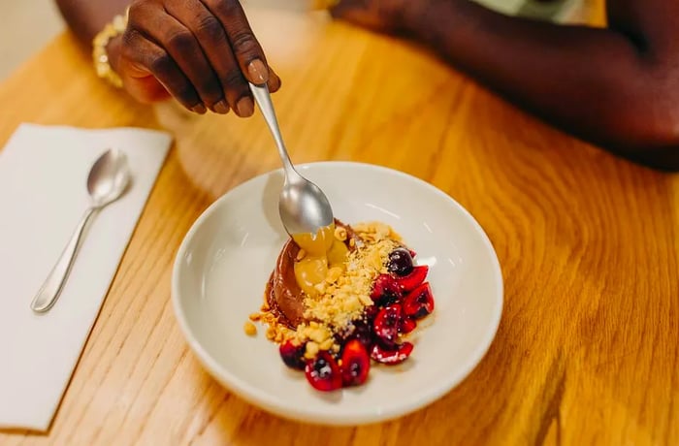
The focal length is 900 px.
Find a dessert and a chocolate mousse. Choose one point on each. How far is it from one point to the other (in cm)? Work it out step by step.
Dessert: at (345, 302), depth ≈ 55.2 cm
Chocolate mousse: at (288, 283), depth ≈ 58.3 cm
Offset across the image ≈ 3.8 cm
Depth offset = 58.3 - 55.2 = 3.1 cm
Straight-line distance = √(offset across the image² + depth offset²) = √(3.8² + 3.1²) = 4.9 cm
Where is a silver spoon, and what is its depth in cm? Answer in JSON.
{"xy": [101, 196], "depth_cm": 65.8}
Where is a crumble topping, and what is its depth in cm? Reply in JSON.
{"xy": [339, 290], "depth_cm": 56.6}
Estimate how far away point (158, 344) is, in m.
0.57
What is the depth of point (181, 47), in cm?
60.3
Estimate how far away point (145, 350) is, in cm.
57.1
